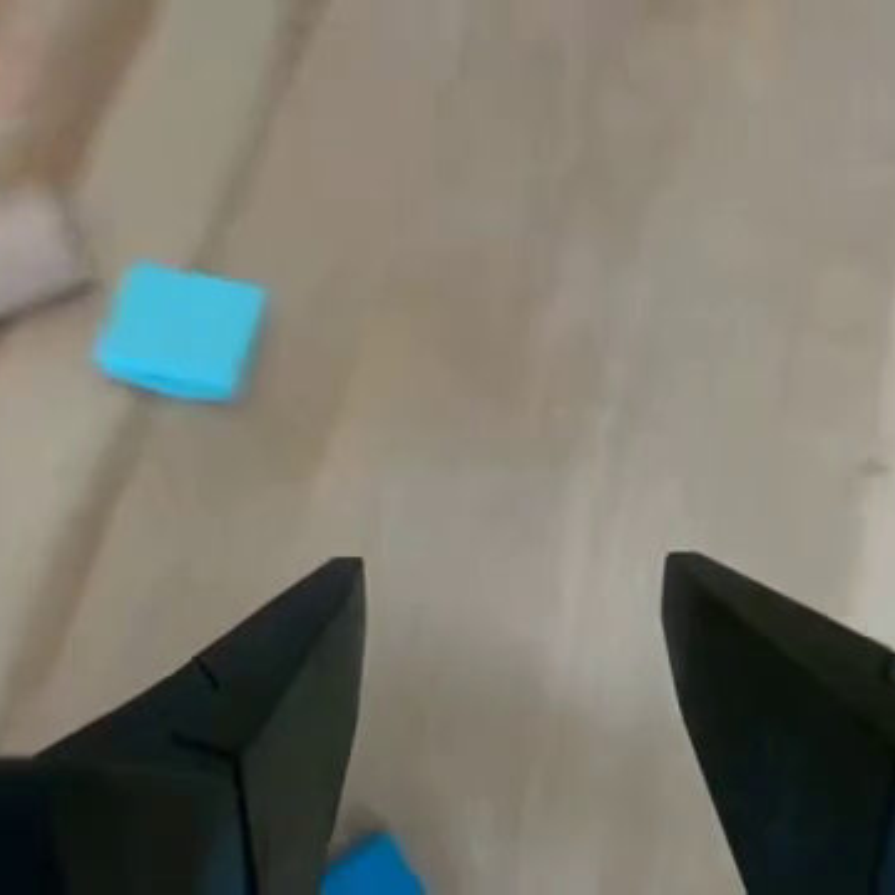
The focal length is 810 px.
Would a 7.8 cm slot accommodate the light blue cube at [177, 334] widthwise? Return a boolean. True
